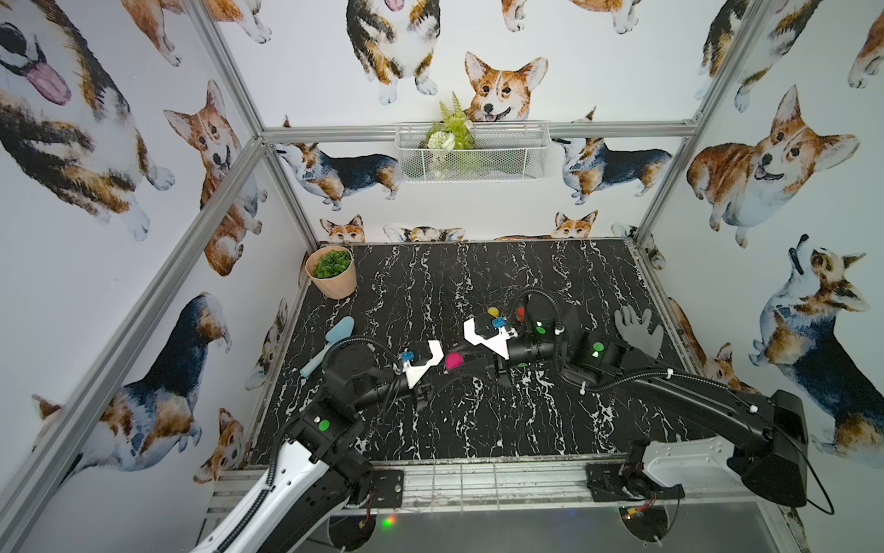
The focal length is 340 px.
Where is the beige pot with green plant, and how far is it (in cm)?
(330, 268), 101.7 cm
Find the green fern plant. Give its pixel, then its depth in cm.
(453, 132), 83.9 cm
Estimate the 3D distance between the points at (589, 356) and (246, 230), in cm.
86.5
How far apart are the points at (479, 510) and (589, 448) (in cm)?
28.7
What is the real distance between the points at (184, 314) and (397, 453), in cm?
53.2
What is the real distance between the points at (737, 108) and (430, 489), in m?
1.156
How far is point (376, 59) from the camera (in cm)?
83.0
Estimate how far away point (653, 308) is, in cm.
105.7
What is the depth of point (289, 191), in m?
1.067
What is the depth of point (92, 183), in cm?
51.1
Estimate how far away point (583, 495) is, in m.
0.748
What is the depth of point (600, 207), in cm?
118.3
